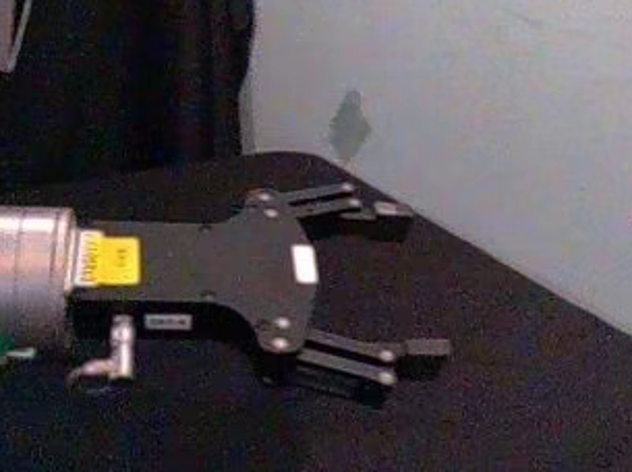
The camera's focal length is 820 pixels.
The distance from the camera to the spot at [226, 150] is 100.0 cm.
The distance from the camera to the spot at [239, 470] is 41.2 cm.
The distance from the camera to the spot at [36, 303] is 30.3 cm.
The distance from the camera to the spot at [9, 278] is 30.0 cm.
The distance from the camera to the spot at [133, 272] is 32.0 cm.
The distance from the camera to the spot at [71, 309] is 31.2 cm.
